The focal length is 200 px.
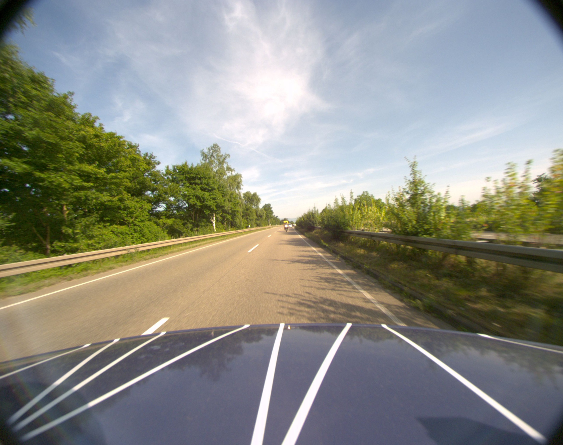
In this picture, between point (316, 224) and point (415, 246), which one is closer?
point (415, 246)

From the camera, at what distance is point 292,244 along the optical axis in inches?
577

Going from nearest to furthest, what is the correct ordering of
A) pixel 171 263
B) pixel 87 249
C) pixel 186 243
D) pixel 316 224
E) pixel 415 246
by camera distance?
pixel 415 246 → pixel 171 263 → pixel 87 249 → pixel 186 243 → pixel 316 224

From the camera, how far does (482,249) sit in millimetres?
4122

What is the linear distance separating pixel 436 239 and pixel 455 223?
87cm

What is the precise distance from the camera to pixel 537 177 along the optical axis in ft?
49.0

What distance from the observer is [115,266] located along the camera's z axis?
7.84 meters

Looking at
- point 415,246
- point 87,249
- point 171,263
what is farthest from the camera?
point 87,249

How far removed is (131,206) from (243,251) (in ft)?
27.0

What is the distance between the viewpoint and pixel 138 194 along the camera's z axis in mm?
17394

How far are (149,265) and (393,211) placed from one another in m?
9.78

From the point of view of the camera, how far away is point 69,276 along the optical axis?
6.26 metres

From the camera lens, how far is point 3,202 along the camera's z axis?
25.8 ft

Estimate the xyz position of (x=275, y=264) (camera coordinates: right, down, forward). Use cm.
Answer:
(-31, 161, 804)

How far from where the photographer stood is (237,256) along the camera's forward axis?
1037cm

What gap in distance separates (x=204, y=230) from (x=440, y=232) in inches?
893

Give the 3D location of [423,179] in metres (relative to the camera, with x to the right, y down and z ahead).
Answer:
(4.11, -1.31, 5.79)

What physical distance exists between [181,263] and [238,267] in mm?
3138

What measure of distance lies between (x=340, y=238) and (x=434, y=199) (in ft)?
24.2

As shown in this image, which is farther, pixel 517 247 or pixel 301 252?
pixel 301 252

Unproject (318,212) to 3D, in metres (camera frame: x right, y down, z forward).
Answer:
(4.50, -1.52, 25.11)

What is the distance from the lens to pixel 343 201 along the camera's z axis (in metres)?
11.8

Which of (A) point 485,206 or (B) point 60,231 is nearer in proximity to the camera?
(A) point 485,206
